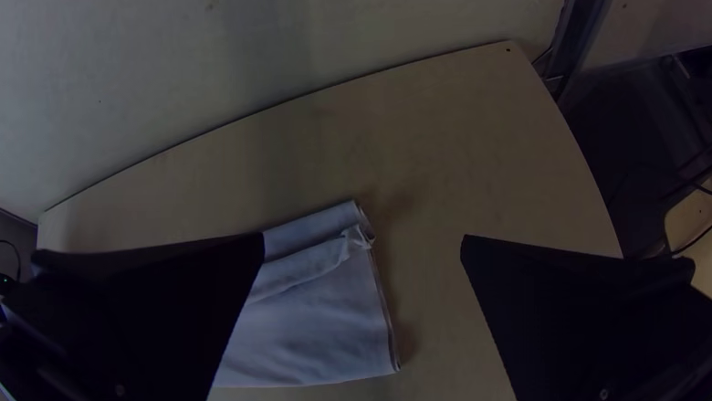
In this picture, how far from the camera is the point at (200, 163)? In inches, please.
around 17.3 inches
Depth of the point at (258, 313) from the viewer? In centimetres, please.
around 34.5 centimetres
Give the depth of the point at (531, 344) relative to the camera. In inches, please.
around 2.6 inches
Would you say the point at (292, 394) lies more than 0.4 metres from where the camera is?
no
